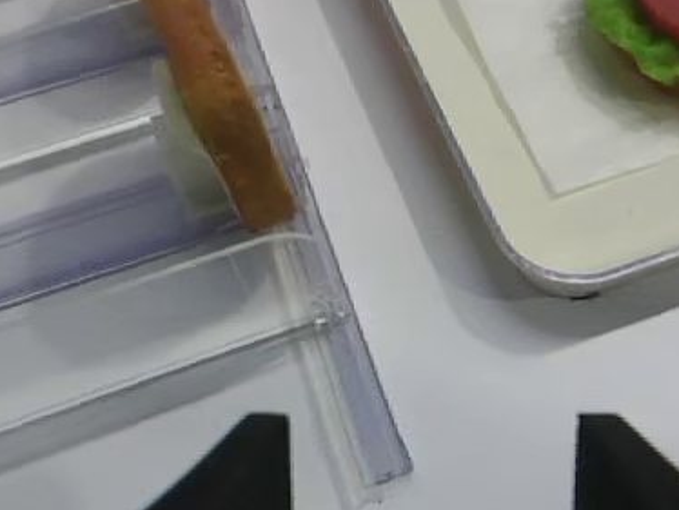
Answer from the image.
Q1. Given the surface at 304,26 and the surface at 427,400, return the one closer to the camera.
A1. The surface at 427,400

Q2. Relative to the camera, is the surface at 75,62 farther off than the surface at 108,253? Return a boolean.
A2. True

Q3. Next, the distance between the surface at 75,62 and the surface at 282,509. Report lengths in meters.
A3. 0.342 metres

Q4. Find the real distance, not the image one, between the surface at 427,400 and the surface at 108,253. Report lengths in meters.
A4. 0.140 metres

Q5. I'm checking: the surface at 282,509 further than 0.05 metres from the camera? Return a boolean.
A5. True

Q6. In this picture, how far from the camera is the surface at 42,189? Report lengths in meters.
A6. 0.380 metres

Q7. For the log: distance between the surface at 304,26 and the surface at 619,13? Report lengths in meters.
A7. 0.140 metres

